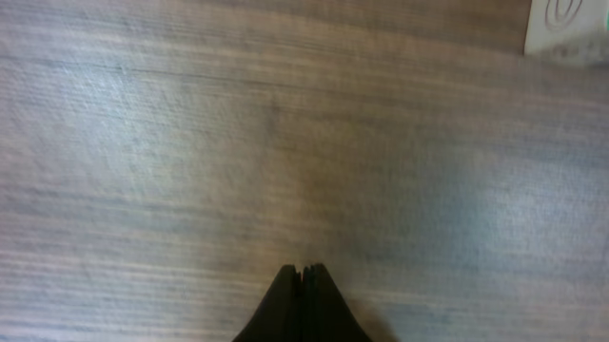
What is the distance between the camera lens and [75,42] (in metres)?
0.101

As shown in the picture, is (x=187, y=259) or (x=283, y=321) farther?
(x=187, y=259)

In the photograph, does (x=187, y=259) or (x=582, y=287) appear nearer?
(x=187, y=259)

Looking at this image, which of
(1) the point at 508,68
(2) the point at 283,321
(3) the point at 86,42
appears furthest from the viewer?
(1) the point at 508,68

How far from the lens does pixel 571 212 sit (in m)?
0.139

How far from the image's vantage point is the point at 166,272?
112 millimetres

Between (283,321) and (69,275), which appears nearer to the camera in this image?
(283,321)

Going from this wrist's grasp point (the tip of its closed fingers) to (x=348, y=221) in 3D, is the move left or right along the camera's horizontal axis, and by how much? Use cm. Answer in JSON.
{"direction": "right", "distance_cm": 1.8}

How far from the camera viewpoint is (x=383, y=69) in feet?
0.391

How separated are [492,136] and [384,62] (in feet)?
0.185

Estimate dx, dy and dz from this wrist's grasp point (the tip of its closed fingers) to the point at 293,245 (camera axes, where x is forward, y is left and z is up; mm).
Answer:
(24, 3, 5)

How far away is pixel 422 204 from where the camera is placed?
0.415 feet

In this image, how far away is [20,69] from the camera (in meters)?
0.099

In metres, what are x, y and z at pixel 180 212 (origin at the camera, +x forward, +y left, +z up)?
(0.111, 0.045, -0.015)

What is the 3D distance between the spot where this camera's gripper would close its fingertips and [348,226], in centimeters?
3.5

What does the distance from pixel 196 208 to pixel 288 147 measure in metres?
0.040

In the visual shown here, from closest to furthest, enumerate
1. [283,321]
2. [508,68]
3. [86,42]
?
[283,321]
[86,42]
[508,68]

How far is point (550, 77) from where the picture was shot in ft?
0.432

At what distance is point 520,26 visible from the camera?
127 mm

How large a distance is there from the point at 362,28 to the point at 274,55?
35mm

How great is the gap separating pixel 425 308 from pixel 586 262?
8.3 centimetres

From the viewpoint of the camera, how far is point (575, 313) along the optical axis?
144 mm

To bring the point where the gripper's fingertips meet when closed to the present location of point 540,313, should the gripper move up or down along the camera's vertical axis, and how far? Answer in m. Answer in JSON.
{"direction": "down", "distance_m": 0.032}

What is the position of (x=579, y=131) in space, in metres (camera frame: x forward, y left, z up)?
(0.136, -0.122, 0.018)

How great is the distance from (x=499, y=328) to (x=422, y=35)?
132 millimetres

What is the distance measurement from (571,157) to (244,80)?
146mm

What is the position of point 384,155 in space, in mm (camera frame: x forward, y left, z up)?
(122, -32, 7)
